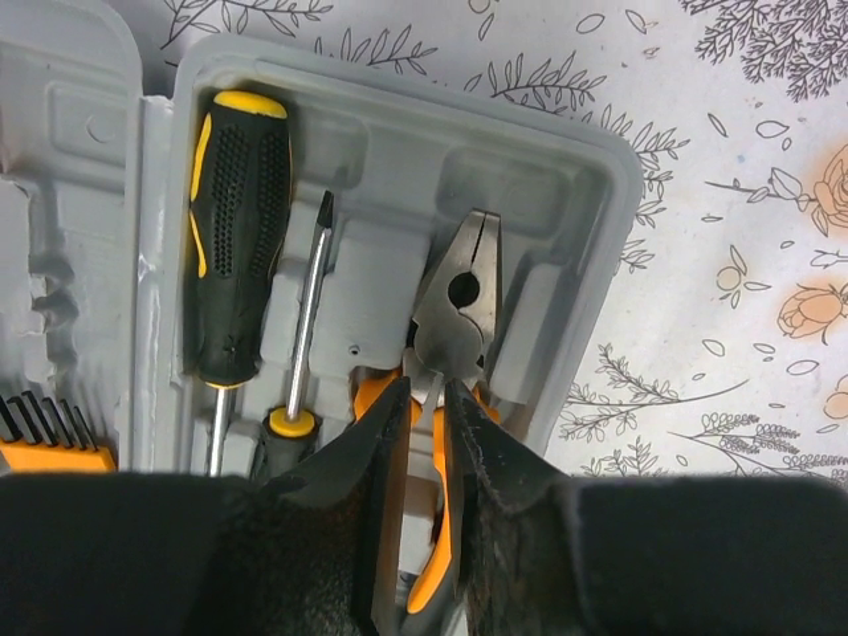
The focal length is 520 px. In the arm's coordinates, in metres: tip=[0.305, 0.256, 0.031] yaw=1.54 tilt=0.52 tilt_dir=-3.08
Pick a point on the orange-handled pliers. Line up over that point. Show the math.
Orange-handled pliers: at (457, 304)
Going straight down, the gripper lands at: (428, 376)
Error right in the picture ~ 0.008 m
Error up in the picture ~ 0.023 m
Picture right, in the arm's axes = (cos(yaw), sin(yaw)) = (cos(1.54), sin(1.54)) = (0.031, 1.000)
Picture up, in the arm's axes = (-sin(yaw), cos(yaw)) = (-1.000, 0.031)
Move = error right * picture right + error up * picture up = 0.008 * (0.031, 1.000) + 0.023 * (-1.000, 0.031) = (-0.023, 0.009) m
Goal = tip + move = (0.305, 0.256) + (-0.023, 0.009) = (0.282, 0.265) m
Length of the move = sqrt((-0.023)**2 + 0.009**2) = 0.025 m
Lined up before moving (within 0.02 m)? 0.025 >= 0.02, so no
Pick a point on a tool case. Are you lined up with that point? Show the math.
Tool case: at (411, 155)
Going straight down, the gripper lands at: (428, 376)
Error right in the picture ~ -0.006 m
Error up in the picture ~ 0.063 m
Picture right, in the arm's axes = (cos(yaw), sin(yaw)) = (cos(1.54), sin(1.54)) = (0.031, 1.000)
Picture up, in the arm's axes = (-sin(yaw), cos(yaw)) = (-1.000, 0.031)
Move = error right * picture right + error up * picture up = -0.006 * (0.031, 1.000) + 0.063 * (-1.000, 0.031) = (-0.063, -0.004) m
Goal = tip + move = (0.305, 0.256) + (-0.063, -0.004) = (0.242, 0.252) m
Length of the move = sqrt((-0.063)**2 + (-0.004)**2) = 0.063 m
Lined up (within 0.02 m)? 0.063 >= 0.02, so no
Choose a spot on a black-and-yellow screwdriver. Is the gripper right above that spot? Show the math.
Black-and-yellow screwdriver: at (240, 208)
Going straight down, the gripper lands at: (428, 376)
Error right in the picture ~ -0.049 m
Error up in the picture ~ 0.052 m
Picture right, in the arm's axes = (cos(yaw), sin(yaw)) = (cos(1.54), sin(1.54)) = (0.031, 1.000)
Picture up, in the arm's axes = (-sin(yaw), cos(yaw)) = (-1.000, 0.031)
Move = error right * picture right + error up * picture up = -0.049 * (0.031, 1.000) + 0.052 * (-1.000, 0.031) = (-0.054, -0.047) m
Goal = tip + move = (0.305, 0.256) + (-0.054, -0.047) = (0.251, 0.209) m
Length of the move = sqrt((-0.054)**2 + (-0.047)**2) = 0.072 m
Lined up (within 0.02 m)? 0.072 >= 0.02, so no
